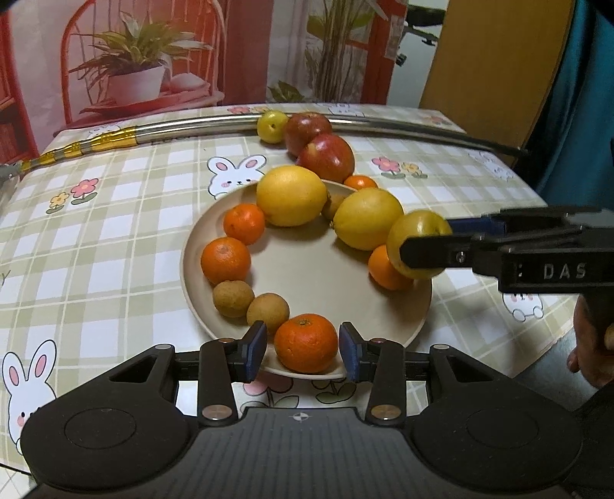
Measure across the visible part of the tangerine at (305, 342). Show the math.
Actual size ≈ 3.5 cm
Opposite edges: (305, 313), (305, 374)
Apparent size = 374 - 313 = 61 px
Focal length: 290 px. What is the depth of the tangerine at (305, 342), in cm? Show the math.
Distance from the camera = focal length * actual size / apparent size = 290 * 3.5 / 61 = 16.6 cm
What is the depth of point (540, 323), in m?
0.23
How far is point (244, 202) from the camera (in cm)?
24.0
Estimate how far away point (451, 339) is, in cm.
21.3
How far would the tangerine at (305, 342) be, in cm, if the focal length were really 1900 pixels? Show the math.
Distance from the camera = focal length * actual size / apparent size = 1900 * 3.5 / 61 = 109.0 cm
